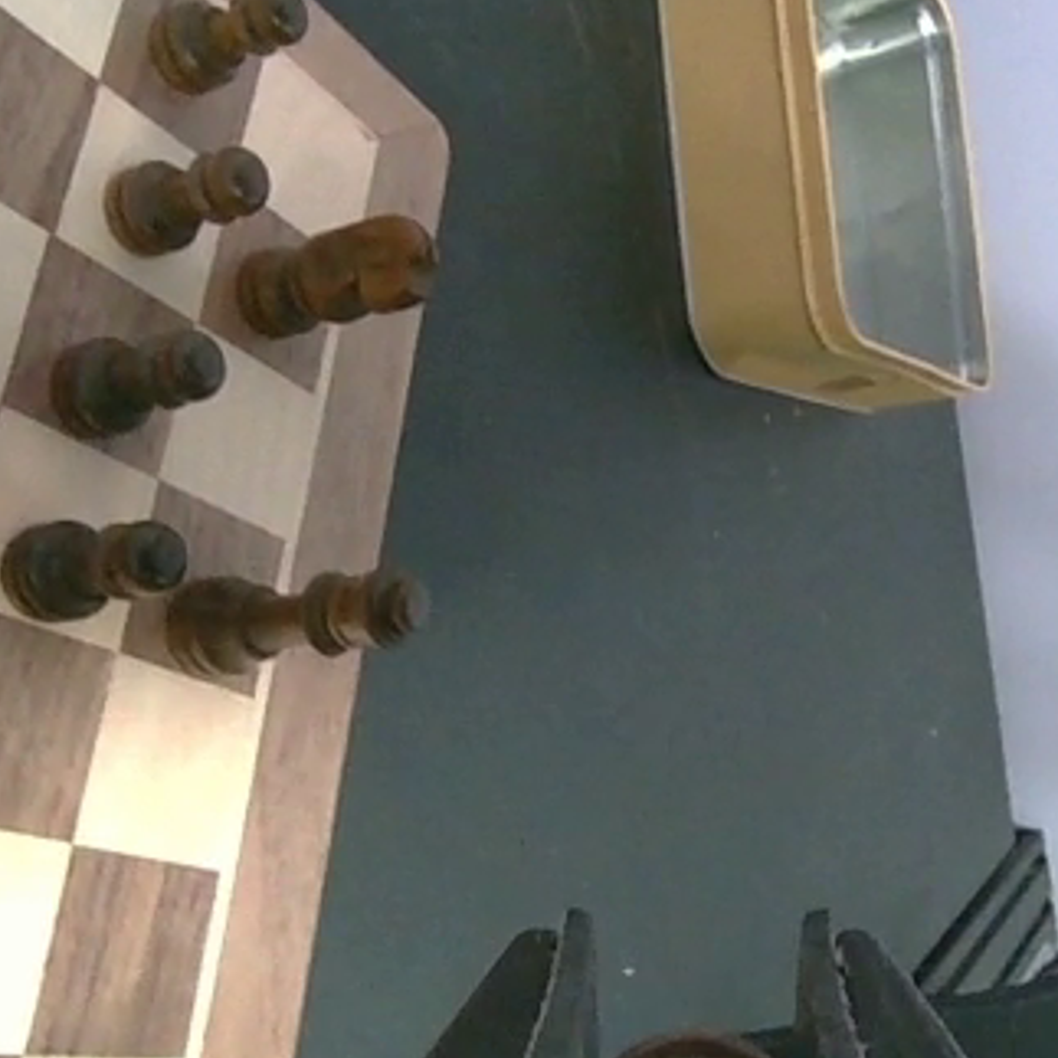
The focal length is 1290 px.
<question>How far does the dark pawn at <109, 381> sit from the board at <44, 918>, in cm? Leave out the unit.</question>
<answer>8.2</answer>
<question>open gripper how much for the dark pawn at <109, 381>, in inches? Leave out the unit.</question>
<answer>0.5</answer>
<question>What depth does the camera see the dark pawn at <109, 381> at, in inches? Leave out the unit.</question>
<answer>7.8</answer>
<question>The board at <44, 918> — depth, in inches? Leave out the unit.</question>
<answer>7.5</answer>
